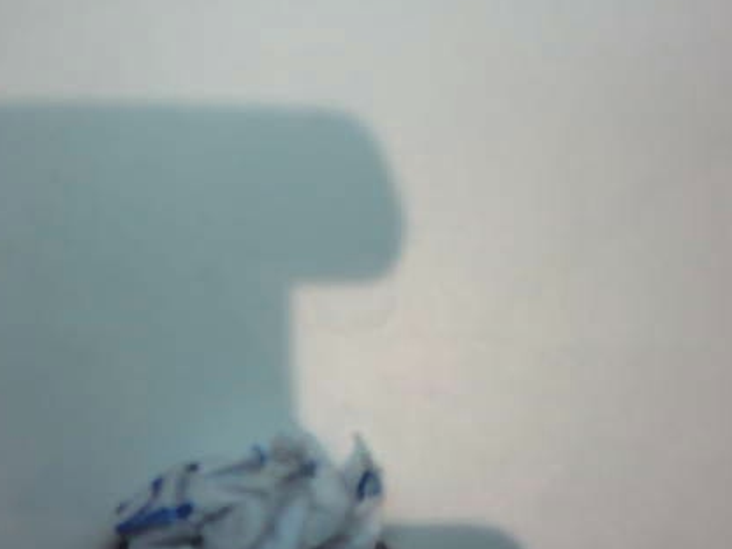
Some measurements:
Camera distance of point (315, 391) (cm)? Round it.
12cm
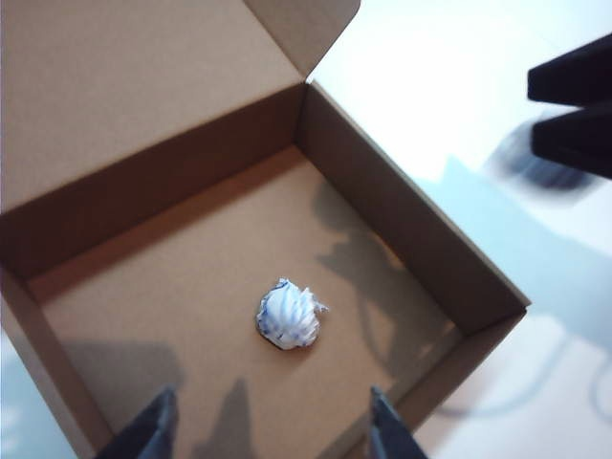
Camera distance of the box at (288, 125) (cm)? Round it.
30cm
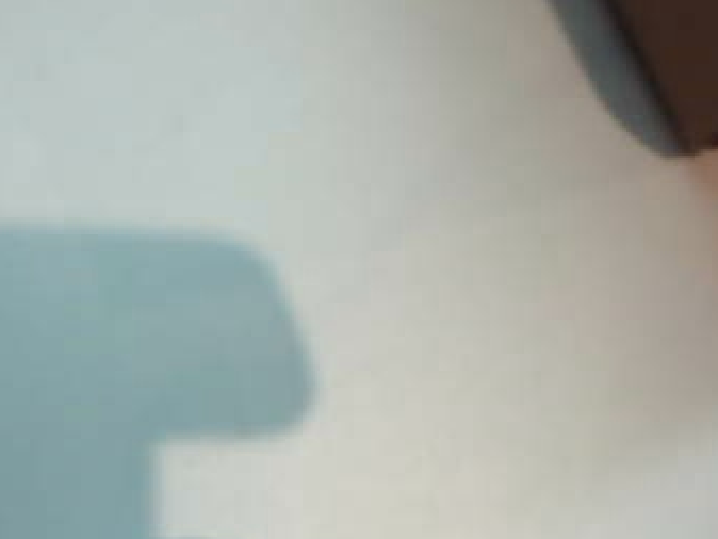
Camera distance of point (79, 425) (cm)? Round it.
11cm
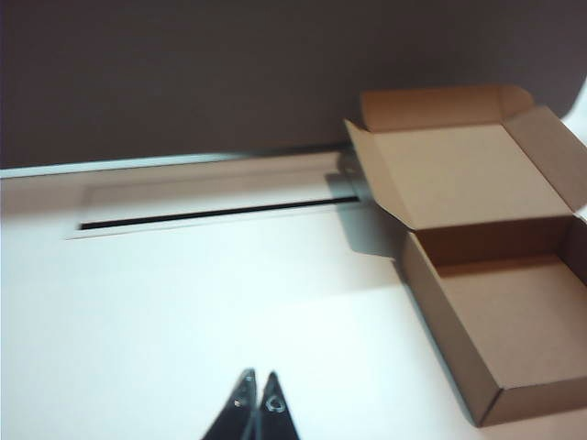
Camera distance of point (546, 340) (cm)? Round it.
42cm
